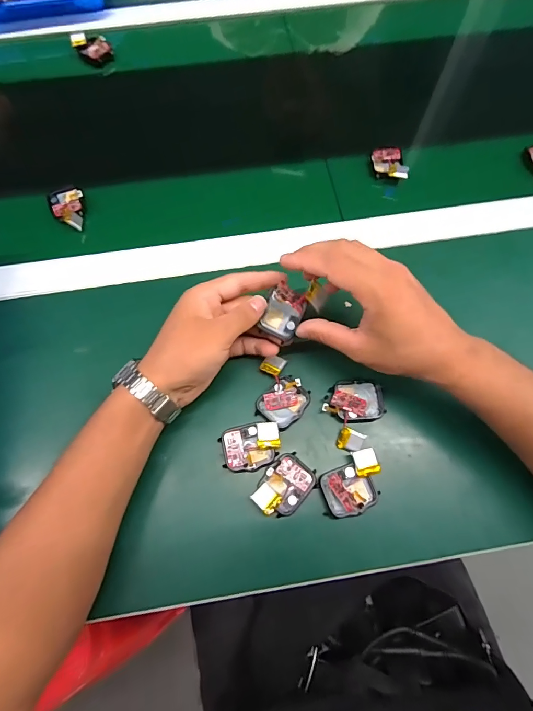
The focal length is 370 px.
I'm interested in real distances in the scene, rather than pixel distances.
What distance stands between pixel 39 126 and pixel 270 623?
1019 millimetres

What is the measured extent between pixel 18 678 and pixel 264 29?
0.882 meters

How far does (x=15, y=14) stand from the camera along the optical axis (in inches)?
20.48

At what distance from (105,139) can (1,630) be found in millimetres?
955

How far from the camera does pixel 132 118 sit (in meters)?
0.877

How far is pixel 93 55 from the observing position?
1.651ft

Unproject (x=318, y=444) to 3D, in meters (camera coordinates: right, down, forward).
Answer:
(0.047, 0.080, 0.333)

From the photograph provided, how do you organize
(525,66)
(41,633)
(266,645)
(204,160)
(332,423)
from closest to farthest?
1. (41,633)
2. (332,423)
3. (266,645)
4. (525,66)
5. (204,160)

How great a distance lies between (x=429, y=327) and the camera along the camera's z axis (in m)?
0.272

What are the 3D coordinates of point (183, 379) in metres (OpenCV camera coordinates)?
(-0.062, 0.018, 0.279)

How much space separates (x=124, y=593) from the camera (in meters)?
0.294

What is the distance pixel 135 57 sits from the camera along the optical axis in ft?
1.869

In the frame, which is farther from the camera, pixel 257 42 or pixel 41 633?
pixel 257 42

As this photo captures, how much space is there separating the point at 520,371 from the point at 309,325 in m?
0.161

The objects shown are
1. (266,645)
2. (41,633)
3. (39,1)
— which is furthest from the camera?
(39,1)

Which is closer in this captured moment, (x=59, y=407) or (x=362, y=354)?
(x=362, y=354)

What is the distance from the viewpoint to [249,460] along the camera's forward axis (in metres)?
0.321

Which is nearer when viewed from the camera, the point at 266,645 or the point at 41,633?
the point at 41,633

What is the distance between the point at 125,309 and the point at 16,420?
0.146 meters

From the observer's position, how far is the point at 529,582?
0.460m

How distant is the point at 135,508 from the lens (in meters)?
0.311

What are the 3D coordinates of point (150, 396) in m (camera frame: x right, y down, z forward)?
(-0.087, 0.030, 0.276)

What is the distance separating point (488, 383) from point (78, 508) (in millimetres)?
303
